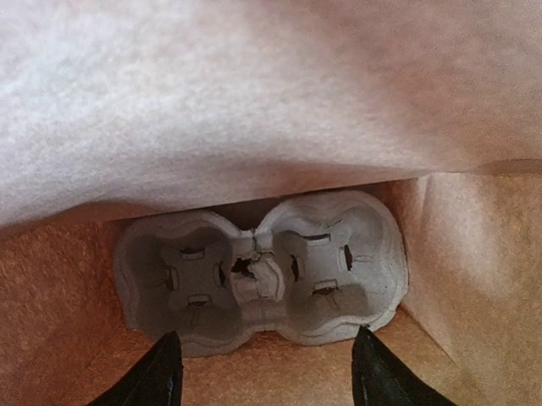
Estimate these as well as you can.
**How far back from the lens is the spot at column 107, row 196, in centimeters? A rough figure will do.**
about 10 centimeters

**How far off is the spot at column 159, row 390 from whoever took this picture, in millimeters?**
about 70 millimeters

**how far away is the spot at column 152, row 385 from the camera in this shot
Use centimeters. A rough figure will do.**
about 7 centimeters

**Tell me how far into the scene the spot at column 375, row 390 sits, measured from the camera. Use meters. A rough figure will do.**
about 0.07 meters

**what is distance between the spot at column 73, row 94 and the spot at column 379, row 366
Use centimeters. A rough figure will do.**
about 10 centimeters

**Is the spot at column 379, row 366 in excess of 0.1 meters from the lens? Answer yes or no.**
no

